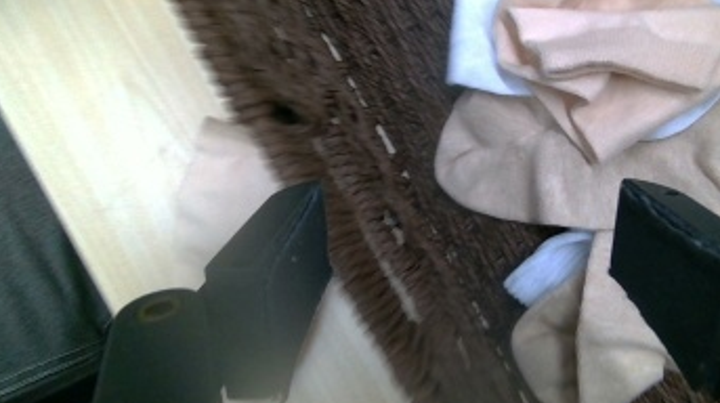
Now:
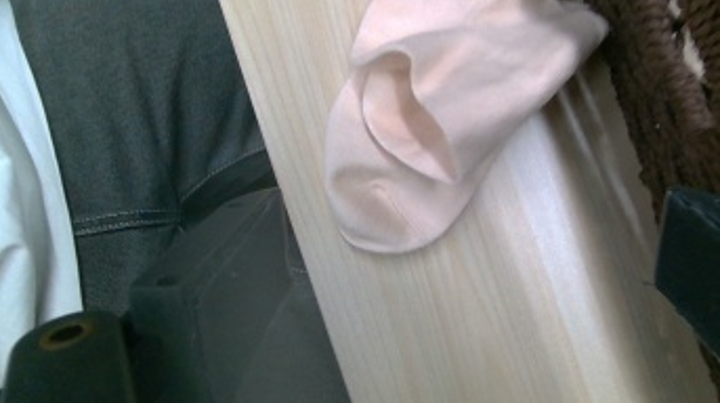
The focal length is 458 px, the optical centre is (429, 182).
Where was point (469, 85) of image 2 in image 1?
hidden
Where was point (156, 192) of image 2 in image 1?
[70, 333]
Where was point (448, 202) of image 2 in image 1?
hidden
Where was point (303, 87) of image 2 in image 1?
[141, 264]
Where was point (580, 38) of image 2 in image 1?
hidden
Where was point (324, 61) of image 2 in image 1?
[154, 238]
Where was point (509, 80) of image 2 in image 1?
hidden
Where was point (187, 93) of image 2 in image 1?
hidden
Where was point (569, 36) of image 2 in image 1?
hidden
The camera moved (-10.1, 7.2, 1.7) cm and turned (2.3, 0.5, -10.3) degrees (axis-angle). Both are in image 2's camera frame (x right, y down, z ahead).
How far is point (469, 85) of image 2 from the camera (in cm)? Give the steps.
Match in image 1: hidden, so can't triangulate
Depth by eye ~ 17.3 cm
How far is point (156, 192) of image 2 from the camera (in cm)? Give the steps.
Match in image 1: (70, 333)
Lens distortion: small
Without the rotation = (70, 333) rotated by (-2.3, -0.5, 10.3) degrees = (36, 286)
Disparity in x = 36 - 156 = -120 px
Pixels from centre = 36 - 429 = -393 px
Depth = (focal length * move right - pixels from centre * move ahead) / disparity = (458 * (-10.1) - (-393) * 1.7) / (-120) = (-4625.8 - (-668.1)) / (-120) = -3957.7 / (-120) = 33.0 cm
